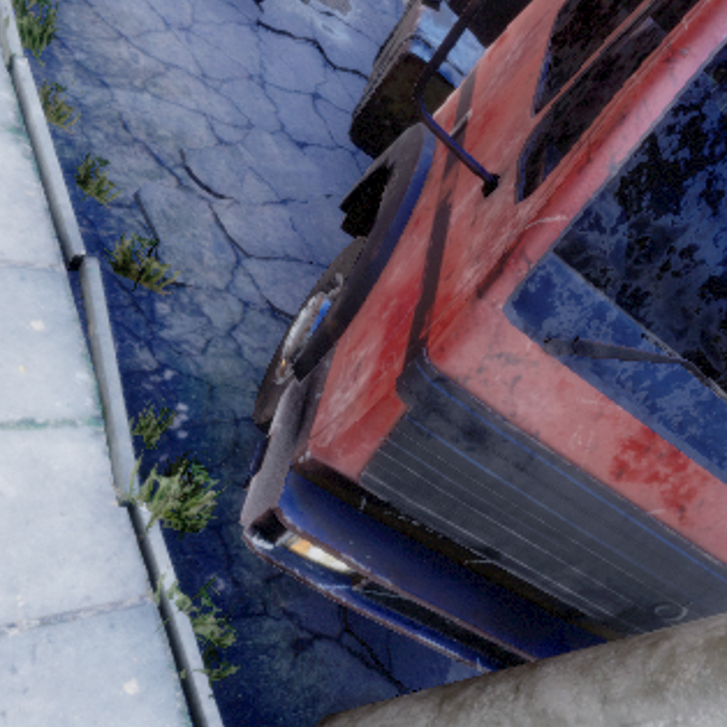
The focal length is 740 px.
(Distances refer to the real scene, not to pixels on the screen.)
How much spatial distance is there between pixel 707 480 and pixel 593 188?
1.08 metres

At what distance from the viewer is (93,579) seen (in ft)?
12.0

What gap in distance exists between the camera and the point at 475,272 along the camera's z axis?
2216 mm

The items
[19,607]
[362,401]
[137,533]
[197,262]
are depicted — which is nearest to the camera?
[362,401]

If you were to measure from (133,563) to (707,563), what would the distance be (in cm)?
274

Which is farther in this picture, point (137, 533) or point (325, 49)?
point (325, 49)

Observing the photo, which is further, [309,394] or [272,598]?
[272,598]

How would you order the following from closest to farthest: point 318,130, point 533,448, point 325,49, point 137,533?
point 533,448 < point 137,533 < point 318,130 < point 325,49

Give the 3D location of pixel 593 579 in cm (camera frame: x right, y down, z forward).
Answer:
(88, 83, 265)

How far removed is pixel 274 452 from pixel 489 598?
1.12 metres

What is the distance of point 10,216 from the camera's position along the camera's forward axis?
4.63m

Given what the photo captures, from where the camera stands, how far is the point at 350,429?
2.48 meters

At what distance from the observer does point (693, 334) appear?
393 cm

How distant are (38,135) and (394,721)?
394cm

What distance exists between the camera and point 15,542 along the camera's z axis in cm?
358

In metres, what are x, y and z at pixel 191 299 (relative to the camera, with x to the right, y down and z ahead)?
(-1.05, -0.36, 5.00)

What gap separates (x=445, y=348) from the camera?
2183 mm

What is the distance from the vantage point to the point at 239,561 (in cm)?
410

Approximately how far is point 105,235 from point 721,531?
3981 mm

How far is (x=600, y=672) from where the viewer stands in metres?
2.35

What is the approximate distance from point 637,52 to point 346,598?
2.50 meters

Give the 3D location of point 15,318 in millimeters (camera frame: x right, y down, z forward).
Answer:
(-1797, -196, 4266)

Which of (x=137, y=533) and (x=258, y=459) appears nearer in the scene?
(x=258, y=459)
